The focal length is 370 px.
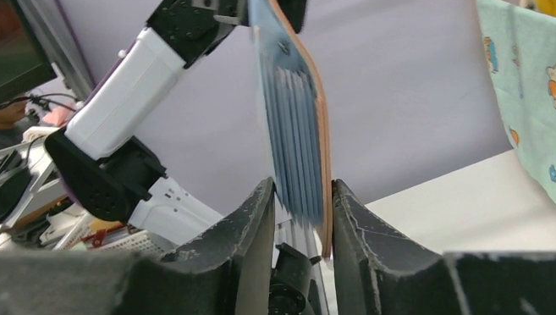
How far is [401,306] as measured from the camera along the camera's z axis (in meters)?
0.048

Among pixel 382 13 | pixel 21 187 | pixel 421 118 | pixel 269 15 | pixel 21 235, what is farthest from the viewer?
pixel 21 235

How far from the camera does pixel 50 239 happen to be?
1.266 m

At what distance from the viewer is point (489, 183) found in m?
0.690

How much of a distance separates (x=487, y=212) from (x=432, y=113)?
0.232 meters

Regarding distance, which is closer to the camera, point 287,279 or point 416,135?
point 287,279

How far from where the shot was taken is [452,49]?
27.41 inches

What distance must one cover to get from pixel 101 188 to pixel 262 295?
1.293 feet

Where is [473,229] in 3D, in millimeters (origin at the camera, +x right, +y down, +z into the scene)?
(340, 124, 613)

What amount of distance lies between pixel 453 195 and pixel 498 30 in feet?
1.044

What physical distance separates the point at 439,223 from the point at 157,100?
0.533 metres

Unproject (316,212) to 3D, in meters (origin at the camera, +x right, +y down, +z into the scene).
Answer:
(0.014, 0.019, 0.125)

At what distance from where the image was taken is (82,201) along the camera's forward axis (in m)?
0.456

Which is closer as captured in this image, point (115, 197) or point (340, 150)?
point (115, 197)

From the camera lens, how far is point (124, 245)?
893 mm

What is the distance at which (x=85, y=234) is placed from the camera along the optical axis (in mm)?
986

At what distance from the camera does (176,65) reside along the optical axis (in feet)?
1.218

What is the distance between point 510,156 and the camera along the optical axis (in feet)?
2.405

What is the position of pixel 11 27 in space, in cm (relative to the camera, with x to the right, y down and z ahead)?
(-38.2, -18.7, 54.7)

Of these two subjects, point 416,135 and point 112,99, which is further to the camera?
point 416,135

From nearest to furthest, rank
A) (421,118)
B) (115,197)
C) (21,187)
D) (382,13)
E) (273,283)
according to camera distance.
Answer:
1. (115,197)
2. (273,283)
3. (21,187)
4. (382,13)
5. (421,118)

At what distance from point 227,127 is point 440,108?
1.479ft

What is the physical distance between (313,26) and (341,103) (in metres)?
0.164
